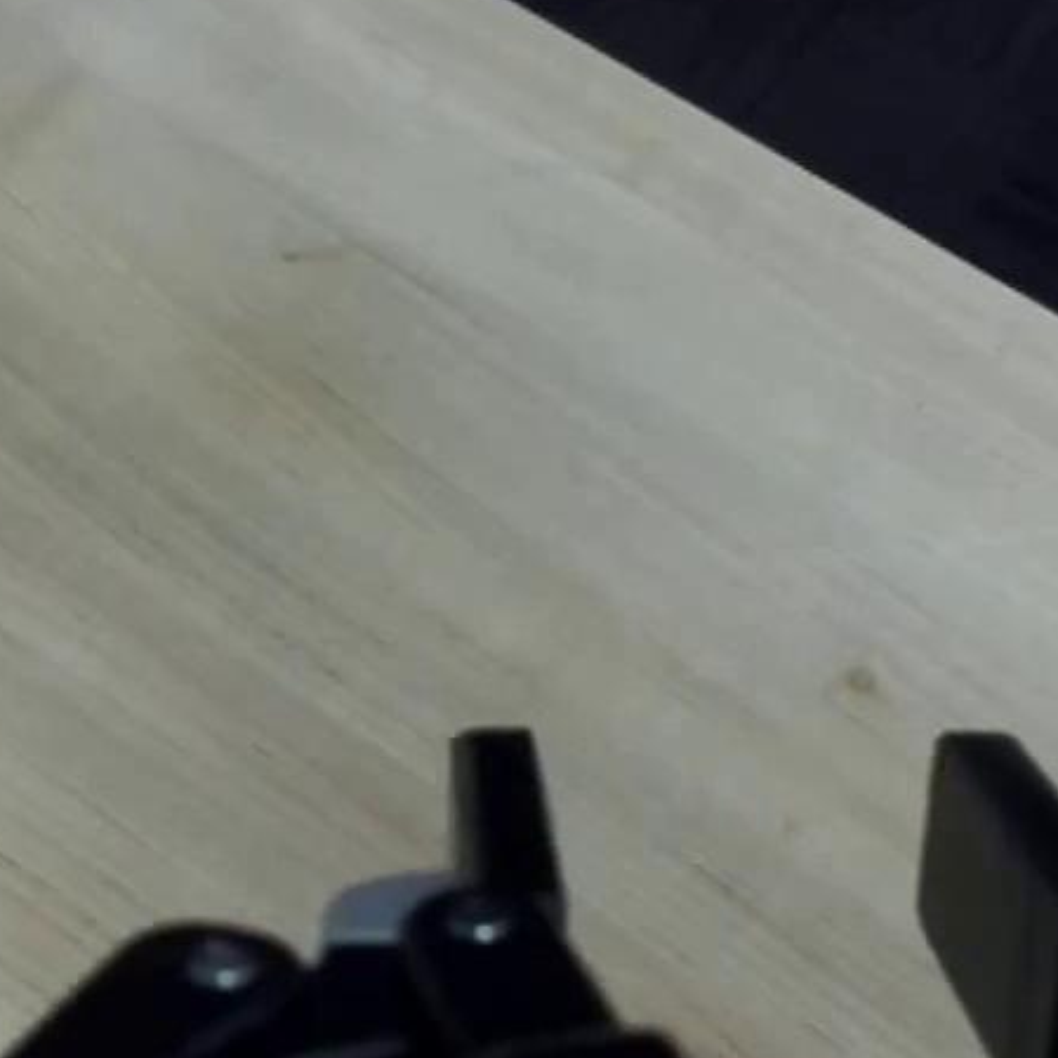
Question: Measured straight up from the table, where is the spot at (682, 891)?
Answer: about 0 mm

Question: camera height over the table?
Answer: about 329 mm

